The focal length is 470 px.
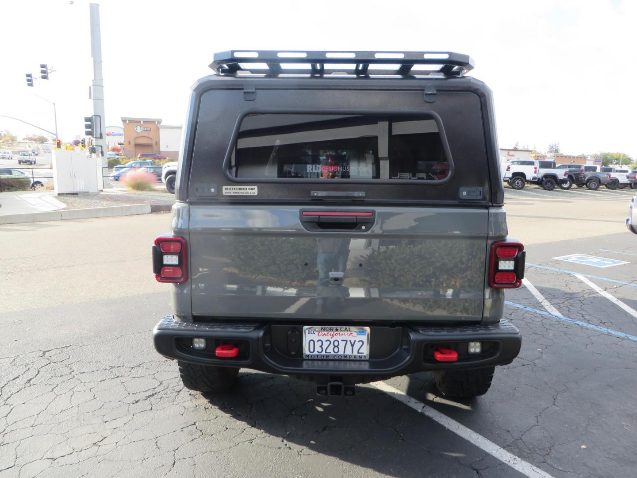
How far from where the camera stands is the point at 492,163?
2.72 m

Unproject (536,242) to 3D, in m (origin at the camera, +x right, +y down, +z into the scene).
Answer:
(5.06, 0.08, 10.85)

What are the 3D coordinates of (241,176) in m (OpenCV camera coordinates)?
(-0.46, -0.37, 2.78)

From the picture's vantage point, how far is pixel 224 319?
282 centimetres

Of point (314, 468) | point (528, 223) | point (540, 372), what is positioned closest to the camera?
point (314, 468)

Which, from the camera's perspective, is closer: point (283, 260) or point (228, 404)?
point (283, 260)

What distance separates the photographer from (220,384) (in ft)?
10.7

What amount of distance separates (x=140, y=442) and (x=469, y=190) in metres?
2.48

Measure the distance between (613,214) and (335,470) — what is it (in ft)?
65.9

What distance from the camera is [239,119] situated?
108 inches

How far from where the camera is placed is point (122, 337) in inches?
179

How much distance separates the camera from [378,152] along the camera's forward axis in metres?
2.78

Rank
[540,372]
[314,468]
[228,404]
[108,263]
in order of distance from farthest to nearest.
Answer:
[108,263] → [540,372] → [228,404] → [314,468]

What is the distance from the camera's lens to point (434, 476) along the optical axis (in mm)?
2559

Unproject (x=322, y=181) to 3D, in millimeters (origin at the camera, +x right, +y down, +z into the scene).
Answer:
(22, -336, 2719)

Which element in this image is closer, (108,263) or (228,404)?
(228,404)

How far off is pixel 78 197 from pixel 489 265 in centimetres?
1850

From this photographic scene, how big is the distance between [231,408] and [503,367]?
2330 millimetres

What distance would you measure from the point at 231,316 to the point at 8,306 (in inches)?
164

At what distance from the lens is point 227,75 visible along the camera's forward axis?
285 centimetres

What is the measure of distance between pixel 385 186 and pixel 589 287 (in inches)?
219

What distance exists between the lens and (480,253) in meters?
2.68

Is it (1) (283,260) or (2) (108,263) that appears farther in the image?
(2) (108,263)
